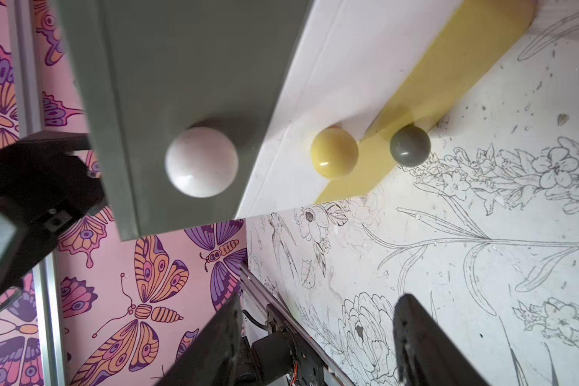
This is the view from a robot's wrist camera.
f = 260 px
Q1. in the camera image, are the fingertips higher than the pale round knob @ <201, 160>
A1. Nope.

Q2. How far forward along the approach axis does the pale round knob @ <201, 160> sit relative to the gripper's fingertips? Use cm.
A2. 3.1cm.

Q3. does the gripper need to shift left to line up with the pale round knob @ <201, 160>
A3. Yep.

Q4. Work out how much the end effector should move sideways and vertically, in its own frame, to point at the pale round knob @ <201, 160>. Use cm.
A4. Left by 4.8cm, up by 4.2cm.

